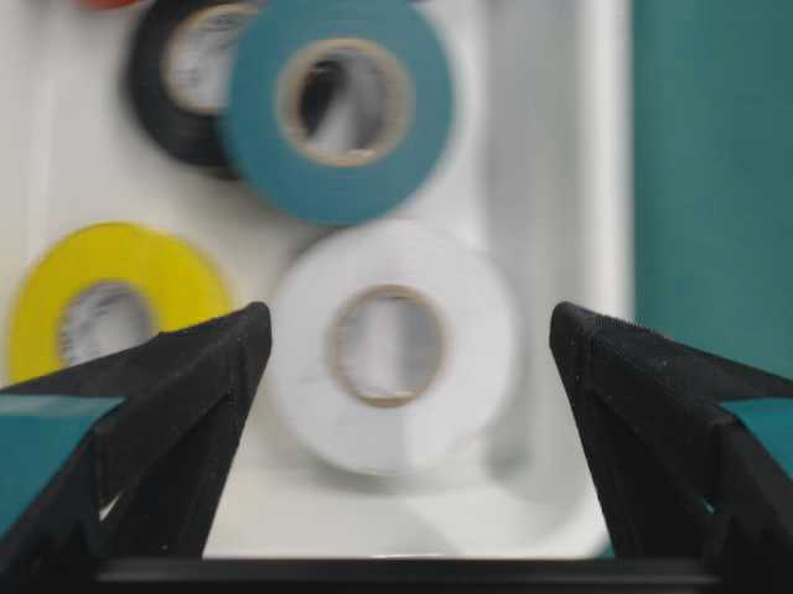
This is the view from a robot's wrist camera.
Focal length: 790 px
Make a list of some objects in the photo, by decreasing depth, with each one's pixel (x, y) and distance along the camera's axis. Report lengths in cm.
black tape roll: [191, 136], 25.0 cm
white tape roll: [395, 342], 24.8 cm
white plastic tray: [534, 177], 24.0 cm
yellow tape roll: [176, 287], 23.6 cm
teal tape roll: [286, 36], 22.2 cm

